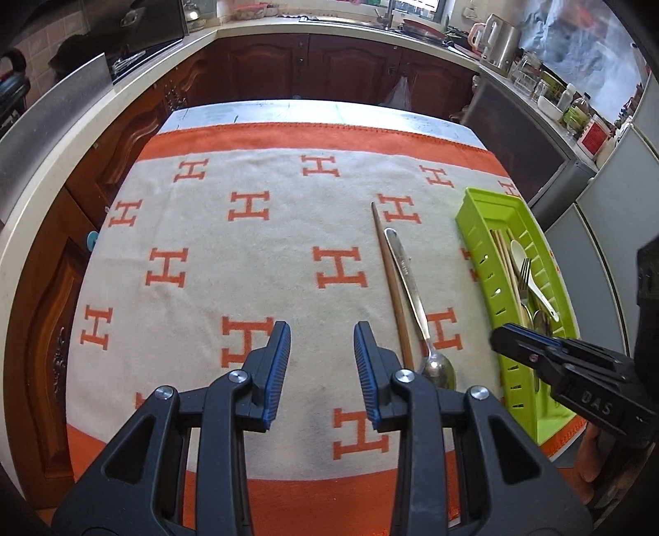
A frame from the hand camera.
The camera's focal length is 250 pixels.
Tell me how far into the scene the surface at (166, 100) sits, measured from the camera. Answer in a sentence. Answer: The distance from the camera to the surface at (166, 100) comes out to 45.1 centimetres.
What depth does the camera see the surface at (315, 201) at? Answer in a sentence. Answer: The surface at (315, 201) sits 28.1 centimetres from the camera.
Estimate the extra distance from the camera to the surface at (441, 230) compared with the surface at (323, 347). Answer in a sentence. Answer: Seen from the camera, the surface at (441, 230) lies further off than the surface at (323, 347) by about 8.0 centimetres.
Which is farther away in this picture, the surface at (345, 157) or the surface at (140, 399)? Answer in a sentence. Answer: Between the surface at (140, 399) and the surface at (345, 157), the one that lies farther from the camera is the surface at (345, 157).
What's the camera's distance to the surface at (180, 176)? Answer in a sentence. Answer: In camera coordinates, the surface at (180, 176) has a depth of 28.6 centimetres.
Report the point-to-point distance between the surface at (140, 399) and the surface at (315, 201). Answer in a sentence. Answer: The surface at (140, 399) and the surface at (315, 201) sit about 27.3 centimetres from each other.
